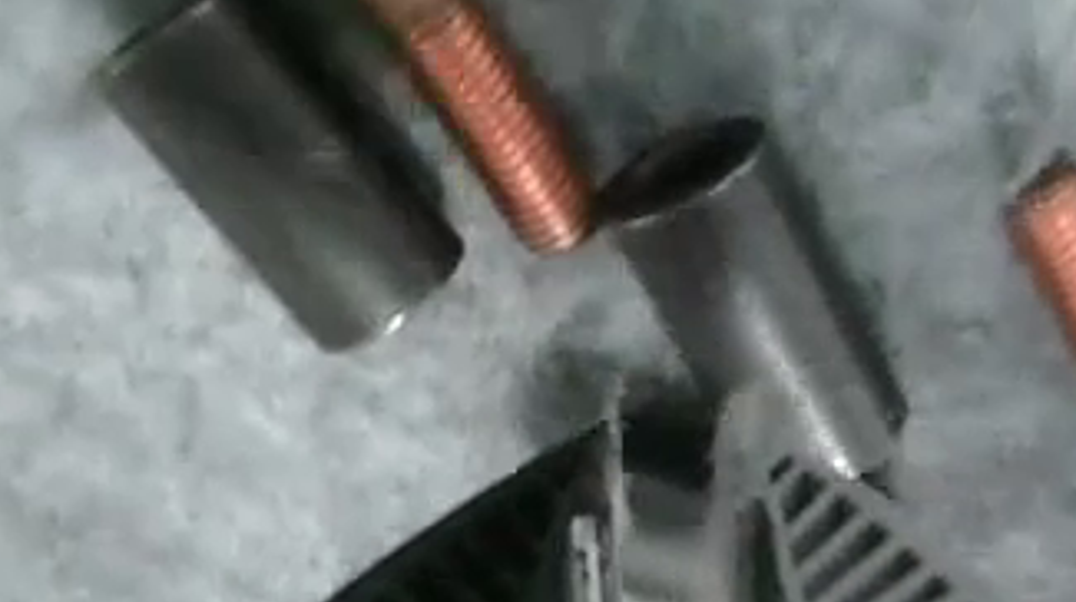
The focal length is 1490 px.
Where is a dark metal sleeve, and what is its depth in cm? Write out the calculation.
Position in the image: (296, 170)
Edges: (167, 21), (413, 302)
Apparent span = sqrt((413 - 167)^2 + (302 - 21)^2) = 373 px
Real span: about 3.5 cm
Depth = focal length * real span / apparent span = 1490 * 3.5 / 373 = 14.0 cm
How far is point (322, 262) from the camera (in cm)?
14.5
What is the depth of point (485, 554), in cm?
11.6
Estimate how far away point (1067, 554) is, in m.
0.169
